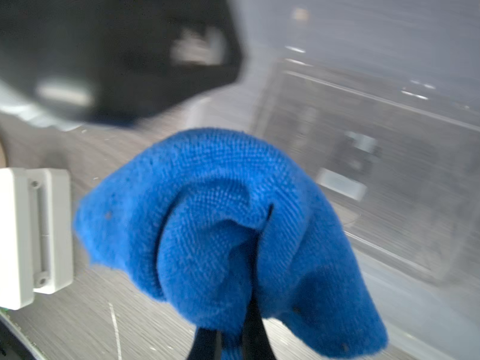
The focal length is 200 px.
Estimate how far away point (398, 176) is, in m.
0.165
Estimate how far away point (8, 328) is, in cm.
29.3
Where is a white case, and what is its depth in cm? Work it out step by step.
Position in the image: (23, 234)
Edge pixels: (22, 168), (29, 304)
Size in the image = sqrt((29 - 22)**2 + (304 - 168)**2) = 136 px
True size ~ 13.6 cm
Depth = focal length * true size / size in the image = 200 * 13.6 / 136 = 20.0 cm
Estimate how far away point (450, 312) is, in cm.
15.5
